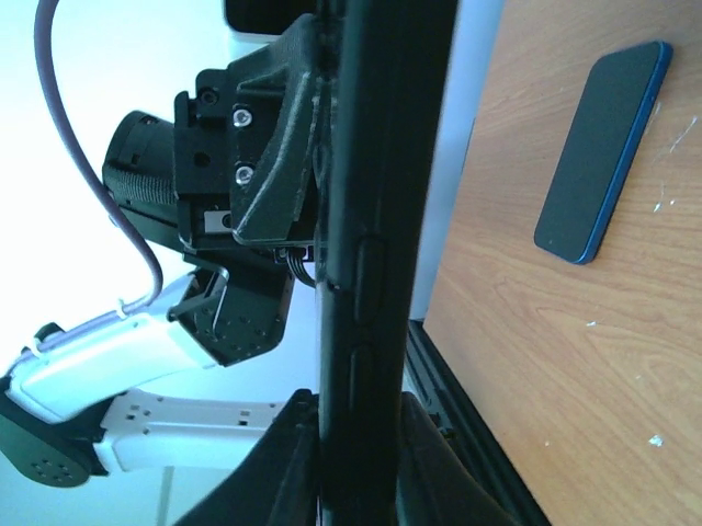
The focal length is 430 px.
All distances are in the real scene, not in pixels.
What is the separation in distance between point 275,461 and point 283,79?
107 millimetres

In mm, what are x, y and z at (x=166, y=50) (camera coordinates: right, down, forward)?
(-267, -304, 616)

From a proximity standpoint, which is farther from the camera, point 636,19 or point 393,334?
point 636,19

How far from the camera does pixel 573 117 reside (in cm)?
34.6

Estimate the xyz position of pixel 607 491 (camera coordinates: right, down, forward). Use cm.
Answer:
(14.7, 13.2, 24.2)

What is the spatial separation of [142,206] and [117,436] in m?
0.247

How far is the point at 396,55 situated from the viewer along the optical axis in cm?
5.0

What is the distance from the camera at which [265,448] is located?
65 mm

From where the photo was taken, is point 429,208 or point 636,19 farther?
point 429,208

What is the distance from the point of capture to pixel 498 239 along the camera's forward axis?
0.444 m

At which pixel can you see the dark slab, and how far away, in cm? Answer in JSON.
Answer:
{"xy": [384, 164], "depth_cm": 5.4}

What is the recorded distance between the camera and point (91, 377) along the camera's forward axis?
1.088 ft

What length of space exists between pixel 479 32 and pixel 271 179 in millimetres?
635

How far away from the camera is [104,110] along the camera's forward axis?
0.633 m

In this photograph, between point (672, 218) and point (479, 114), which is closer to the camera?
point (672, 218)

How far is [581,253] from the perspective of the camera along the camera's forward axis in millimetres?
290

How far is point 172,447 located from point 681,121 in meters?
0.453

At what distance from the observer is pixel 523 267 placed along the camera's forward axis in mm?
381
